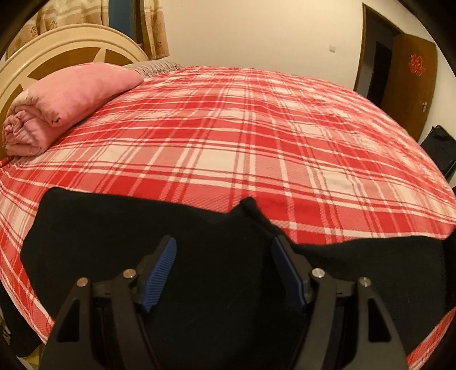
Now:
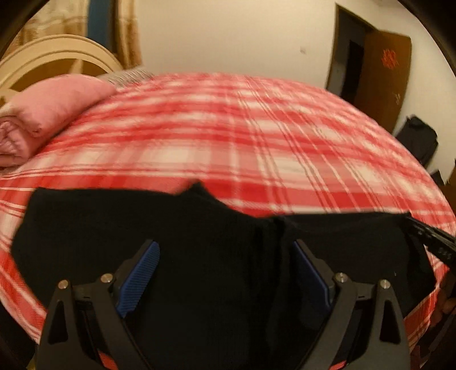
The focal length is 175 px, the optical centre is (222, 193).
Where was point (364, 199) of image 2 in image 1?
[404, 222]
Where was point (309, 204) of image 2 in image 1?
[358, 226]
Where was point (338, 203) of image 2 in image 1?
[382, 227]
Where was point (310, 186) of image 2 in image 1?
[358, 205]
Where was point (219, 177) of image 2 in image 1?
[268, 189]
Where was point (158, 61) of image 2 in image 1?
[186, 53]
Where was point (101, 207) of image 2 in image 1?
[129, 219]
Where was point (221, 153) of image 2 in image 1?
[267, 159]
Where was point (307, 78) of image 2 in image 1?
[337, 79]
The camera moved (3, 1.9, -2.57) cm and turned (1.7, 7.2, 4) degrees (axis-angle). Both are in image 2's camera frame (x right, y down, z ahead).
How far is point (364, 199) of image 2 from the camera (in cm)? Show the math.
Match in image 1: (404, 222)
Lens distortion: too large to triangulate
Depth: about 20.4 cm
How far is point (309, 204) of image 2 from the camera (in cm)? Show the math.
Match in image 1: (358, 226)
Lens distortion: too large to triangulate
Depth: about 19.7 cm
